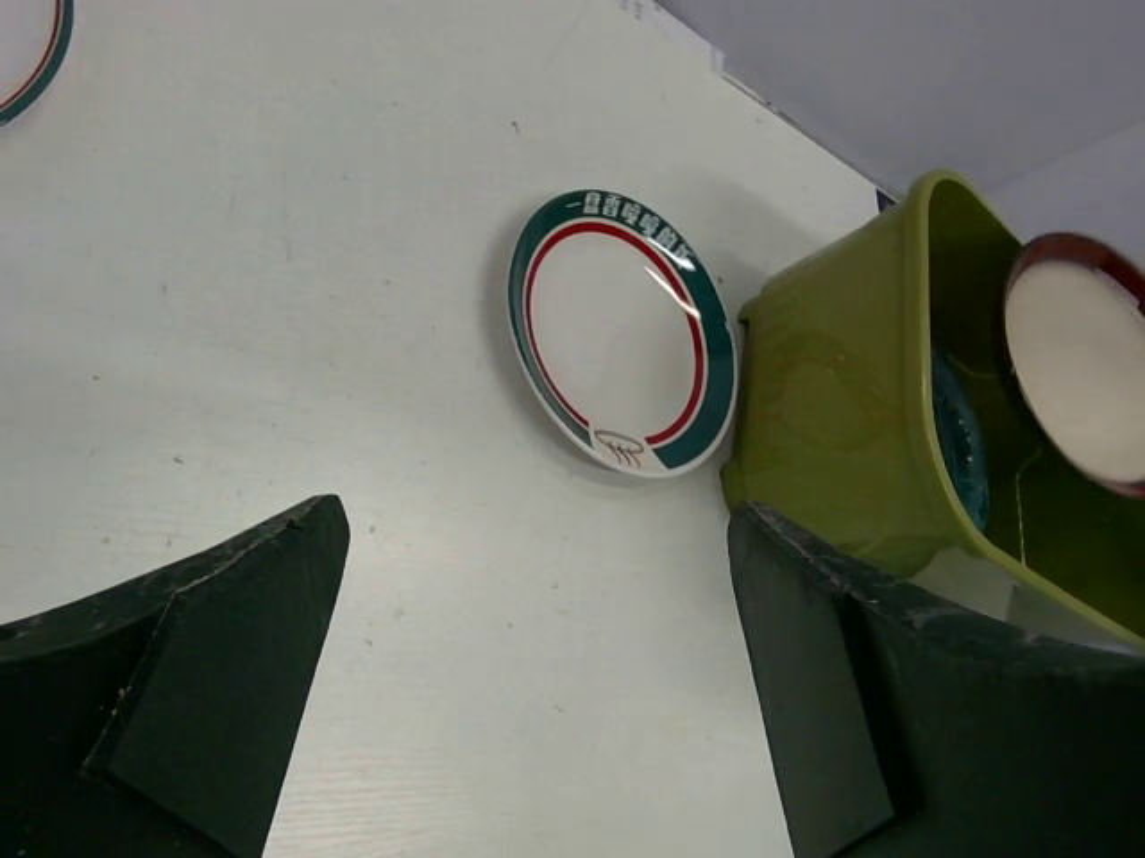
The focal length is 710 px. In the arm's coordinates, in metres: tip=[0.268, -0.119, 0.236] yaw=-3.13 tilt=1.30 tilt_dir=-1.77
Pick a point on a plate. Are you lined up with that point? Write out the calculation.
Plate: pixel (618, 317)
Spot straight below the gripper: (249, 601)
Error right in the picture ≈ 0.207 m
Error up in the picture ≈ 0.206 m
Picture right, in the arm's axes = (cos(yaw), sin(yaw)) = (cos(-3.13), sin(-3.13)) = (-1.000, -0.012)
Picture up, in the arm's axes = (-sin(yaw), cos(yaw)) = (0.012, -1.000)
Move = error right · picture right + error up · picture up = 0.207 · (-1.000, -0.012) + 0.206 · (0.012, -1.000) = (-0.205, -0.208) m
New position = tip + move = (0.268, -0.119) + (-0.205, -0.208) = (0.063, -0.327) m
Length of the move = √((-0.205)² + (-0.208)²) = 0.292 m
Lined up (within 0.02 m)? 0.292 ≥ 0.02, so no
